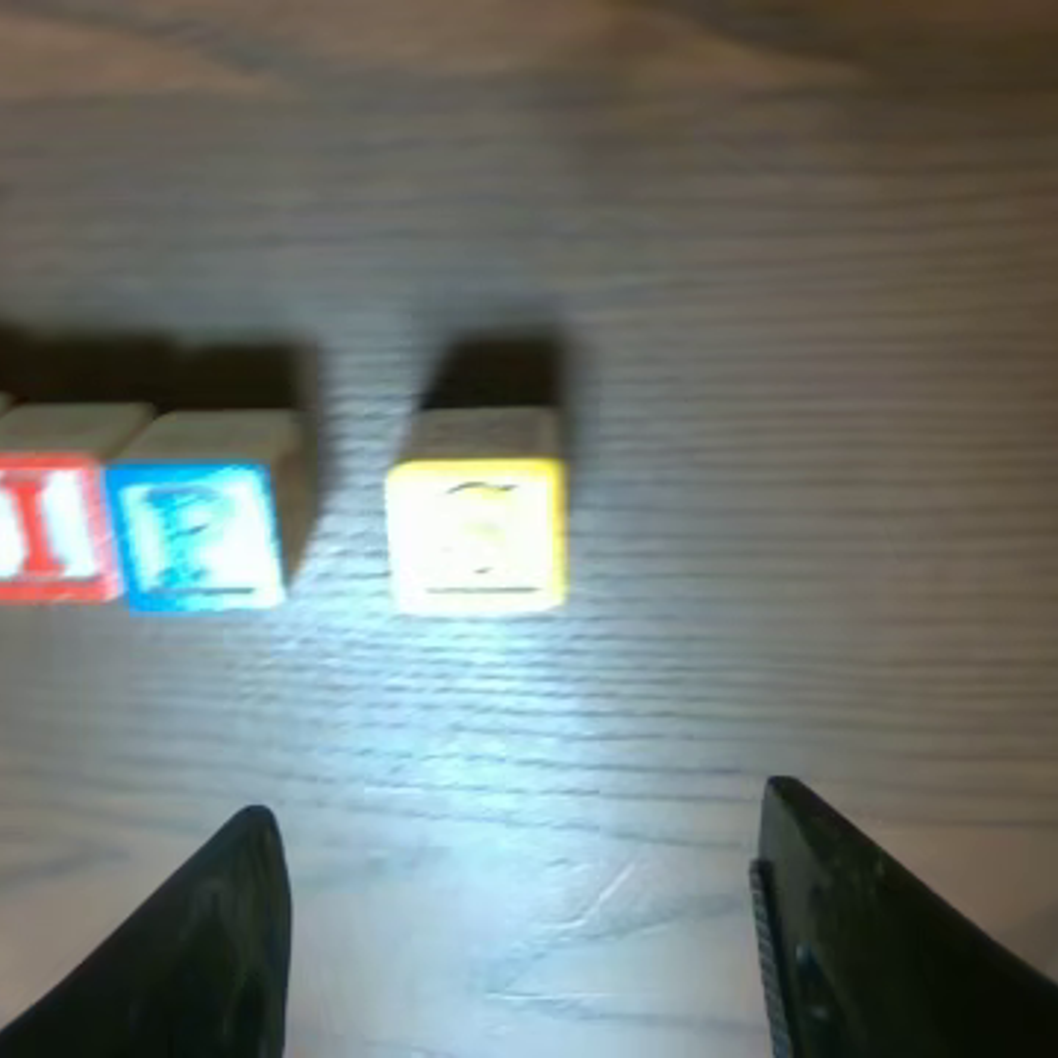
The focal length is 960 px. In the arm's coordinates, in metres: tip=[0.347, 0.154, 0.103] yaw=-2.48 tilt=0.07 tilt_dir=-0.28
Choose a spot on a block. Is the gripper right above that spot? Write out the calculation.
Block: at (477, 480)
Where the gripper would land: (517, 547)
Gap right in the picture ≈ -0.007 m
Gap up in the picture ≈ 0.013 m
Picture right, in the arm's axes = (cos(yaw), sin(yaw)) = (cos(-2.48), sin(-2.48)) = (-0.789, -0.614)
Picture up, in the arm's axes = (-sin(yaw), cos(yaw)) = (0.614, -0.789)
Move = gap right * picture right + gap up * picture up = -0.007 * (-0.789, -0.614) + 0.013 * (0.614, -0.789) = (0.014, -0.006) m
Target = tip + move = (0.347, 0.154) + (0.014, -0.006) = (0.361, 0.148) m
Length of the move = sqrt(0.014^2 + (-0.006)^2) = 0.015 m
Lined up (within 0.02 m)? 0.015 < 0.02, so yes
